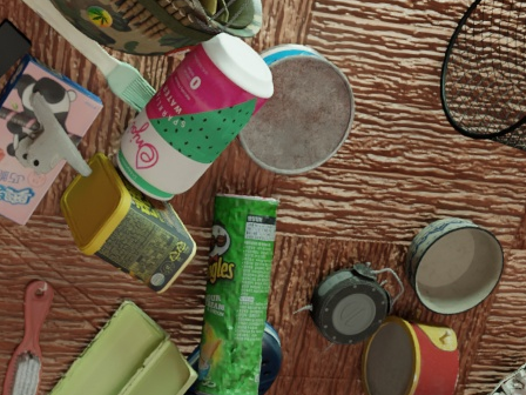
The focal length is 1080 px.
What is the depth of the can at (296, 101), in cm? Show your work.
Opposite edges: (294, 44), (294, 175)
True size ≈ 13.9 cm
Size in pixels = 175 - 44 = 131 px
Distance = focal length · true size / size in pixels = 1080 · 13.9 / 131 = 114.6 cm
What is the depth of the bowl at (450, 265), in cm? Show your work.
Opposite edges: (455, 217), (455, 314)
True size ≈ 11.4 cm
Size in pixels = 314 - 217 = 97 px
Distance = focal length · true size / size in pixels = 1080 · 11.4 / 97 = 126.9 cm
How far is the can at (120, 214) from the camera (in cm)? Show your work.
Opposite edges: (69, 184), (181, 272)
True size ≈ 14.5 cm
Size in pixels = √((181 - 69)² + (272 - 184)²) = 142 px
Distance = focal length · true size / size in pixels = 1080 · 14.5 / 142 = 110.3 cm
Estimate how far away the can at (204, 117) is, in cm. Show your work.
Opposite edges: (252, 47), (133, 184)
True size ≈ 18.1 cm
Size in pixels = √((252 - 133)² + (184 - 47)²) = 181 px
Distance = focal length · true size / size in pixels = 1080 · 18.1 / 181 = 108.0 cm
